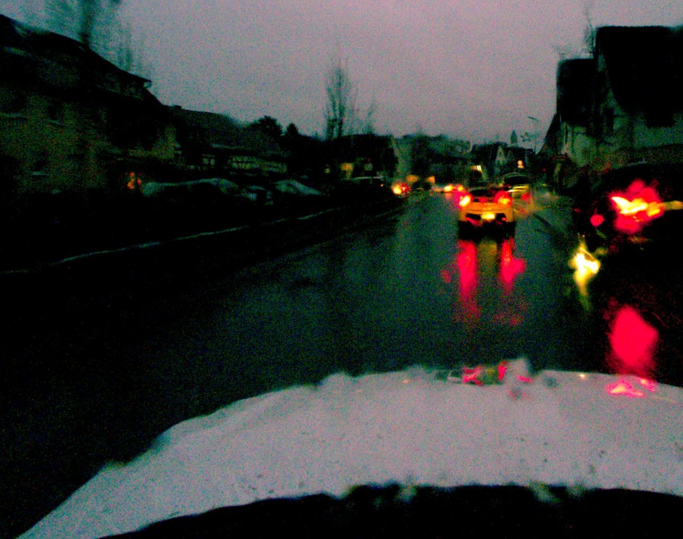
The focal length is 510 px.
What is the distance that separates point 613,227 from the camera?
765 cm

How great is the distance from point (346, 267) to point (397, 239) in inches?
185

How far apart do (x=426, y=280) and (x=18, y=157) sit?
26.1 metres

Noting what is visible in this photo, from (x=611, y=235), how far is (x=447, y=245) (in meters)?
4.72

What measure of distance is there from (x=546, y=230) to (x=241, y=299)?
10051 millimetres

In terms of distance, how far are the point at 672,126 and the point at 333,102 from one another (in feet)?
54.9

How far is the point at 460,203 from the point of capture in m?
15.0

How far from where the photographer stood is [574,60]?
12099 millimetres

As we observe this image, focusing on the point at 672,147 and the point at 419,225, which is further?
the point at 672,147

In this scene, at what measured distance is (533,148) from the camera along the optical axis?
6263cm

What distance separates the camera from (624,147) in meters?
22.8

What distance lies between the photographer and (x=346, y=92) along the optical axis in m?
21.5

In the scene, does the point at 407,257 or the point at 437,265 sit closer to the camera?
the point at 437,265

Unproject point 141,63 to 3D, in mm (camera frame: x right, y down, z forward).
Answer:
(-5902, -6141, 16398)

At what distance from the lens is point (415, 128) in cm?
5311

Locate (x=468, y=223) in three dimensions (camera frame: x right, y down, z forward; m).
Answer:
(3.75, -1.29, 15.06)

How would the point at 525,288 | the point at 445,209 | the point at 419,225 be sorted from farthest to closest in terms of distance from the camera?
the point at 419,225, the point at 445,209, the point at 525,288

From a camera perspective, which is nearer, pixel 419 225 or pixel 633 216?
pixel 633 216

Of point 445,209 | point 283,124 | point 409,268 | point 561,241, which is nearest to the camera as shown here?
point 409,268

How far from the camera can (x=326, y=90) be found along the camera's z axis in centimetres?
2126

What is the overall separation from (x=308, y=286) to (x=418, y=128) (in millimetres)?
48333

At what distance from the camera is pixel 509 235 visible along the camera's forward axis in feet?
48.5

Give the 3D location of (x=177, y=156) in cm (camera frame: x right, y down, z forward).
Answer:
(-1312, -938, 4556)
